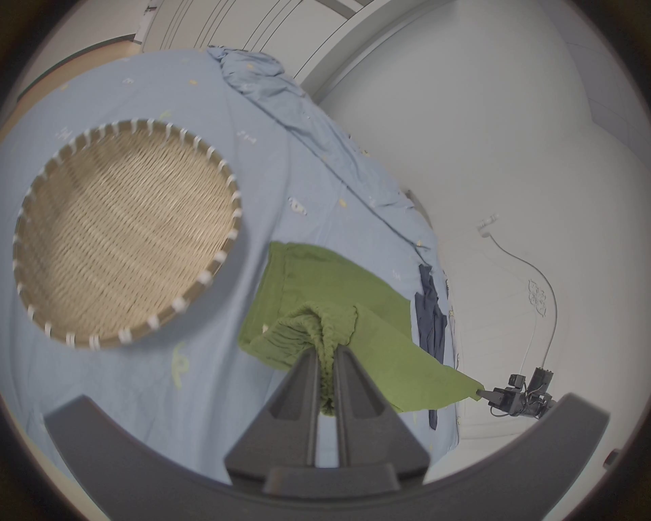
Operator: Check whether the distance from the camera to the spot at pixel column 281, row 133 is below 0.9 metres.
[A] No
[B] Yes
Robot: [B] Yes
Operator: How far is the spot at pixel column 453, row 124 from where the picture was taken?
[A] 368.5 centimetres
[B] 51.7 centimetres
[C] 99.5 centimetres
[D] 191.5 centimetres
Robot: [C] 99.5 centimetres
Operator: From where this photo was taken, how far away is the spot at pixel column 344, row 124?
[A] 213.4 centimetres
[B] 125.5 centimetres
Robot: [B] 125.5 centimetres
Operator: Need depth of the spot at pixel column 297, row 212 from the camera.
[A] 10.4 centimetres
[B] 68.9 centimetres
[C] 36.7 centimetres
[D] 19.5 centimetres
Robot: [C] 36.7 centimetres
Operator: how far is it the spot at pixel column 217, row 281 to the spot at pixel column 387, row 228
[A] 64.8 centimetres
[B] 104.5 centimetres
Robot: [A] 64.8 centimetres
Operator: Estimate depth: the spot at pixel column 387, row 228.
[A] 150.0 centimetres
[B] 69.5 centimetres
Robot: [B] 69.5 centimetres
